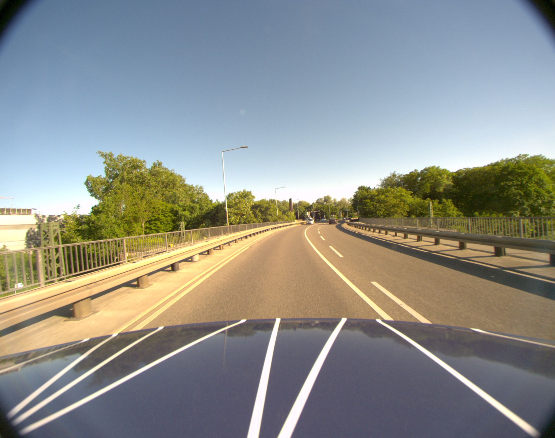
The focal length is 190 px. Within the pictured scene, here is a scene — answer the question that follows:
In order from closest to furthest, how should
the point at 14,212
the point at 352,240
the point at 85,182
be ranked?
the point at 352,240 < the point at 85,182 < the point at 14,212

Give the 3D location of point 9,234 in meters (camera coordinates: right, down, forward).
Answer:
(-88.71, 4.55, 64.14)

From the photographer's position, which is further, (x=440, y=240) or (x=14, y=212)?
(x=14, y=212)

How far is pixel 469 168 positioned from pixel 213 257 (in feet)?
287

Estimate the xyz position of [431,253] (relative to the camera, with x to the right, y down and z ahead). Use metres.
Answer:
(6.30, 1.36, 8.06)

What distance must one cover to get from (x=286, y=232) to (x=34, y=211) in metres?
106

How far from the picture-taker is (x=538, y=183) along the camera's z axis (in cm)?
5170

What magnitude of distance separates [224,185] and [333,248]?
13186 millimetres

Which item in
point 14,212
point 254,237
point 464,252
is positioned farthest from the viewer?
point 14,212

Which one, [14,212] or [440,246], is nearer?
[440,246]

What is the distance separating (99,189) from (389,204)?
3192 inches

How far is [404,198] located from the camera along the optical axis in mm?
54420

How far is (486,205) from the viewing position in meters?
53.9

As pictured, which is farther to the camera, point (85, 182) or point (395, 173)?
point (395, 173)

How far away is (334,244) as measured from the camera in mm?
11979

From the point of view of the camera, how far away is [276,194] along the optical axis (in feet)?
145

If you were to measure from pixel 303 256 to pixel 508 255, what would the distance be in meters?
7.02

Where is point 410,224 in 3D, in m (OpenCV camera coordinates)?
(10.77, 0.30, 15.93)

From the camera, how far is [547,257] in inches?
186

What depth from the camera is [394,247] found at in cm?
996

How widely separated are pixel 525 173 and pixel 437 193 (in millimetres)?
18876

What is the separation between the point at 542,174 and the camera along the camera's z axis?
52980mm

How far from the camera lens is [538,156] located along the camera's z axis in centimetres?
5873
